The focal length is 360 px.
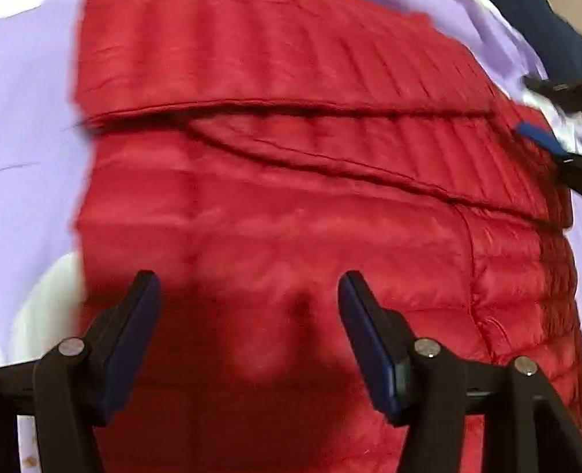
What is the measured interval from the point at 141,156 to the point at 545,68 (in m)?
0.640

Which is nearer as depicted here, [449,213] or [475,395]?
[475,395]

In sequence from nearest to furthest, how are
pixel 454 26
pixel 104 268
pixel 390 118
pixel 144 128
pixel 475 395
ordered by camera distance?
pixel 475 395
pixel 104 268
pixel 144 128
pixel 390 118
pixel 454 26

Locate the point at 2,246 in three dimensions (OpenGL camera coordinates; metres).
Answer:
(-0.142, -0.011, -0.133)

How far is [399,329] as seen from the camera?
91 millimetres

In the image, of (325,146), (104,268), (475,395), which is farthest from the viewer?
(325,146)

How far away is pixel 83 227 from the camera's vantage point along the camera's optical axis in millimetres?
134

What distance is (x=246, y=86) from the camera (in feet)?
0.505

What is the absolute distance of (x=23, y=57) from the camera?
0.177 metres

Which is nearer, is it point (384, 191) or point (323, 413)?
point (323, 413)

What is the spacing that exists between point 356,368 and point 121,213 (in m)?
0.126

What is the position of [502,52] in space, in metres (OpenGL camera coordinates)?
(0.342, 0.271, -0.429)

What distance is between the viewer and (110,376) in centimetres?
7.0

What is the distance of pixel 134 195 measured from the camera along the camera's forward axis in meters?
0.148

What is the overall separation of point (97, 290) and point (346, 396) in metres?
0.117

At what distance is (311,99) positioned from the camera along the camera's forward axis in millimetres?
171

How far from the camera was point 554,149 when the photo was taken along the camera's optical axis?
246 millimetres

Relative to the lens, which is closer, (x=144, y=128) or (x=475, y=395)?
(x=475, y=395)

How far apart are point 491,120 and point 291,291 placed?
25.9 centimetres

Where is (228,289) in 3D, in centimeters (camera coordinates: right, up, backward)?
(-2.6, -2.3, -14.8)

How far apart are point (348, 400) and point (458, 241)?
0.122 m

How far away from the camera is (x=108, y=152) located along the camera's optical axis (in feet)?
0.504

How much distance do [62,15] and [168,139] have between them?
186 millimetres
